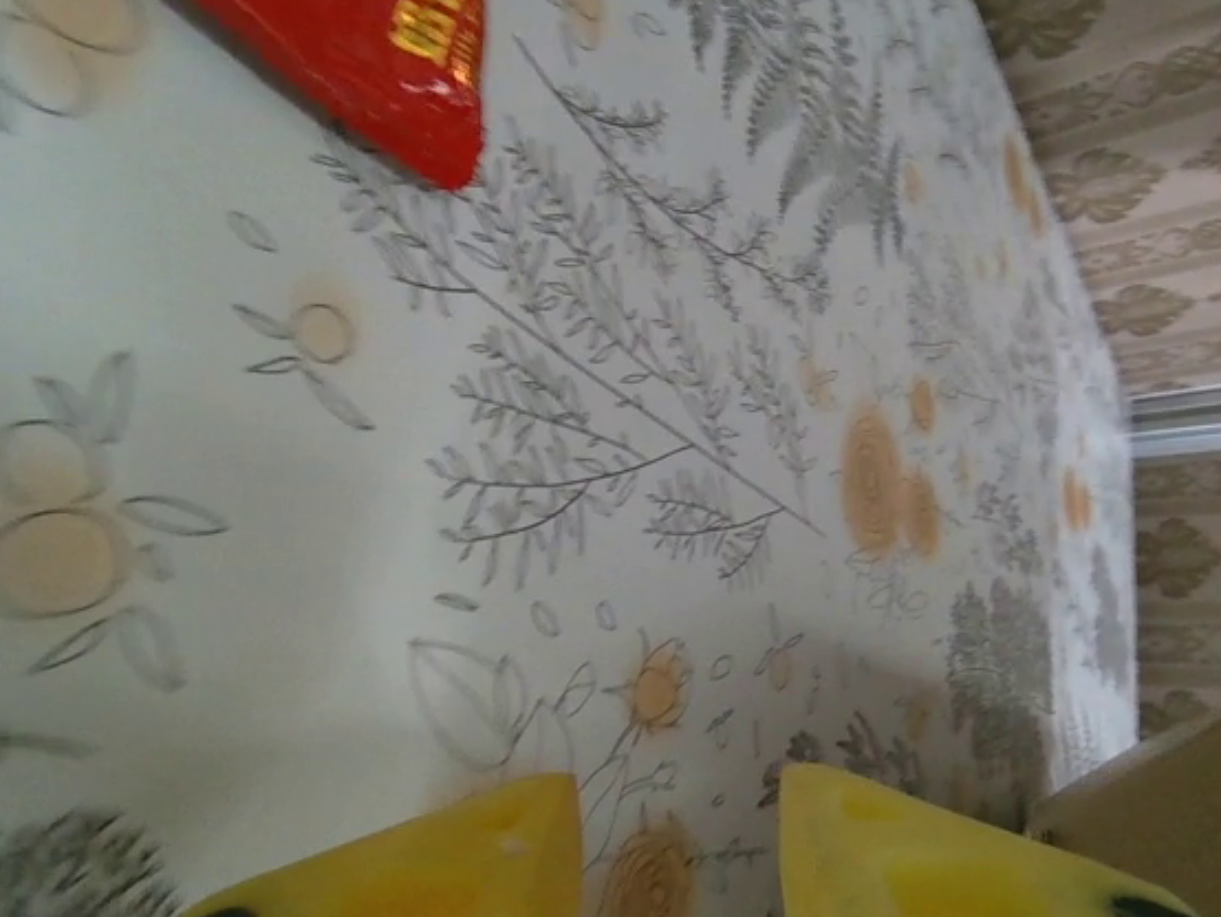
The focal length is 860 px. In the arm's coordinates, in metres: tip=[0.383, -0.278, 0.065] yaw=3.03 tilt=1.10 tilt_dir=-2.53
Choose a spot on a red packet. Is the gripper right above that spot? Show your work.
Red packet: pixel (351, 45)
Where the gripper would land: (412, 780)
Offset right in the image: about -0.023 m
Offset up in the image: about 0.095 m
Image right, in the arm's axes = (cos(yaw), sin(yaw)) = (cos(3.03), sin(3.03)) = (-0.994, 0.111)
Image up, in the arm's axes = (-sin(yaw), cos(yaw)) = (-0.111, -0.994)
Move = offset right * image right + offset up * image up = -0.023 * (-0.994, 0.111) + 0.095 * (-0.111, -0.994) = (0.012, -0.097) m
Goal = tip + move = (0.383, -0.278) + (0.012, -0.097) = (0.395, -0.375) m
Length of the move = sqrt(0.012^2 + (-0.097)^2) = 0.098 m
Lined up (within 0.02 m)? 0.098 >= 0.02, so no
